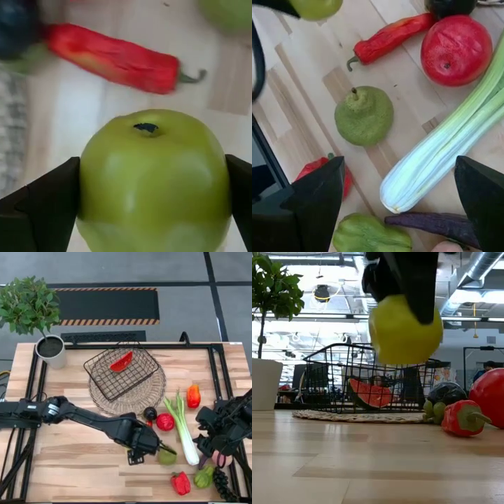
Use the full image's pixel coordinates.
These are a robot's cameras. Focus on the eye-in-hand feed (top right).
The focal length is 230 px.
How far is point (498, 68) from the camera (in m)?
0.262
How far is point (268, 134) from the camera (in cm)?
39.3
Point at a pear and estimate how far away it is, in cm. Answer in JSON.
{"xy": [364, 115], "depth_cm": 26.7}
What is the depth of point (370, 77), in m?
0.346
